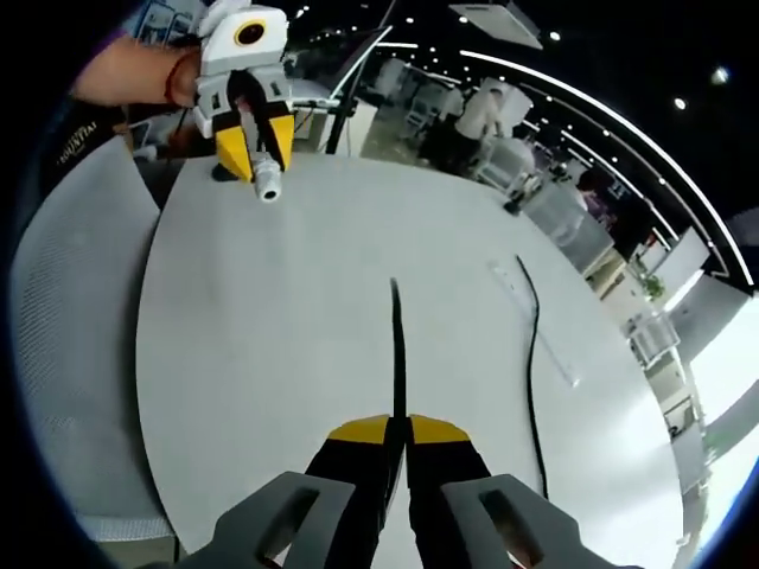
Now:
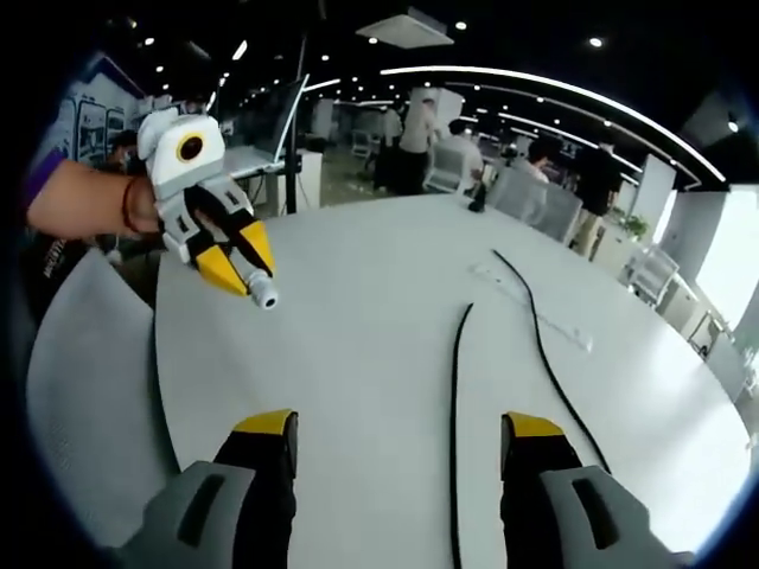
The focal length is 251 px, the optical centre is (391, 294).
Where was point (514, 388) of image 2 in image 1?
[492, 396]
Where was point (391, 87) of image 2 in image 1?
[466, 68]
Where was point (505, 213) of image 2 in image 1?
[537, 225]
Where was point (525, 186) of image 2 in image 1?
[564, 207]
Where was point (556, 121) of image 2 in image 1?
[614, 159]
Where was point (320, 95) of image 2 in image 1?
[393, 54]
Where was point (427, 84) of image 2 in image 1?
[502, 78]
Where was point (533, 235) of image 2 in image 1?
[556, 255]
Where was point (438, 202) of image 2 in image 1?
[476, 190]
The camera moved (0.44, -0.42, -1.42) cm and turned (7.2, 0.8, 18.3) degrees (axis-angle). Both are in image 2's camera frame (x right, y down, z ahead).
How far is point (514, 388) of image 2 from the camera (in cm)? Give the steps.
Match in image 1: (492, 396)
Lens distortion: too large to triangulate
Depth by eye ≈ 28.1 cm
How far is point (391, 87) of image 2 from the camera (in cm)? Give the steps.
Match in image 1: (466, 68)
Lens distortion: too large to triangulate
Depth by eye ≈ 365.9 cm
